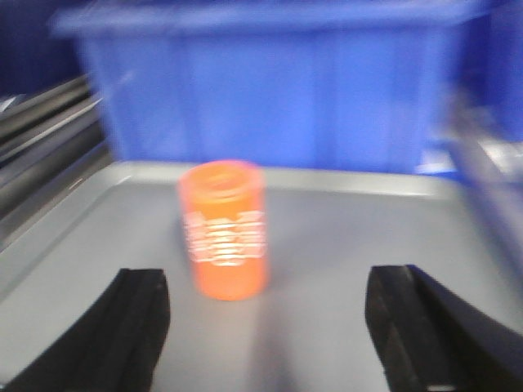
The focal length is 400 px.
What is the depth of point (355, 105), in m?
0.357
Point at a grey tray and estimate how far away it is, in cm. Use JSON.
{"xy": [298, 336], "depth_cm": 23.8}
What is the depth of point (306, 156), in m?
0.392
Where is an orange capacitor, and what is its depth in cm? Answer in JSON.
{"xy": [221, 191], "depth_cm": 22.9}
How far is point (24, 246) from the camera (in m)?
0.310
